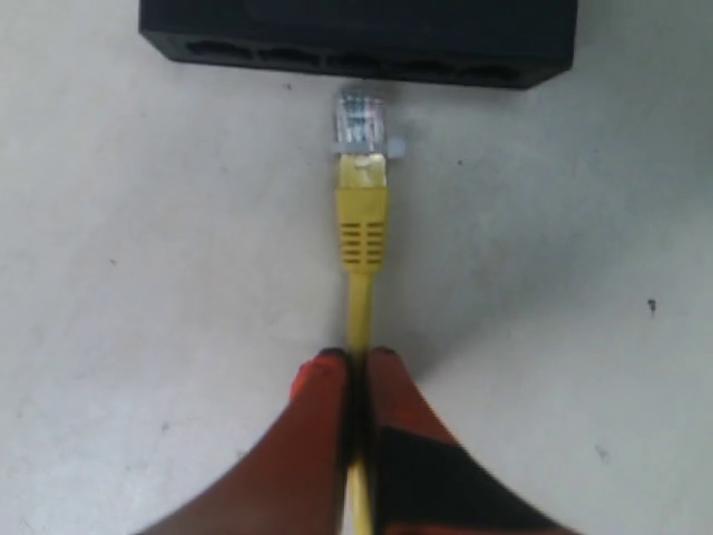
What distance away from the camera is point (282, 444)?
7.8 cm

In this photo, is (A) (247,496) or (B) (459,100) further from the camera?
(B) (459,100)

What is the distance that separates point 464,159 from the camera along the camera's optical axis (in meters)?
0.135

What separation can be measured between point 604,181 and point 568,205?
0.011 m

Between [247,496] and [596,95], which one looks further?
[596,95]

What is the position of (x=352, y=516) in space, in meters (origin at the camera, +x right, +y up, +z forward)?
(0.000, -0.064, 0.129)

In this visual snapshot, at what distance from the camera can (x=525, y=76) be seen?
4.71 inches

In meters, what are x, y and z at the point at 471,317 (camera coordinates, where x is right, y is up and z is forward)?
(0.029, -0.019, 0.138)

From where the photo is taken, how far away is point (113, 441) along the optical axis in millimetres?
133

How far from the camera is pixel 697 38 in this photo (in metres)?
0.138

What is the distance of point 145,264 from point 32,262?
2.5 cm

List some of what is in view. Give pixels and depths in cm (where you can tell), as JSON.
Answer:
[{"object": "yellow boot", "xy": [361, 223], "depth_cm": 11.9}, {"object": "clear plug", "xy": [359, 122]}]

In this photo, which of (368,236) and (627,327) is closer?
(368,236)

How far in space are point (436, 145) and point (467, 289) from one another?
36mm

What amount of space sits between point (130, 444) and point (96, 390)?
0.050 feet

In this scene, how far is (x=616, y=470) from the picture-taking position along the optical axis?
143 millimetres

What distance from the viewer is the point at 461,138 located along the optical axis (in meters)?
0.135

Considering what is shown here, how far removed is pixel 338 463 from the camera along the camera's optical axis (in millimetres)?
78
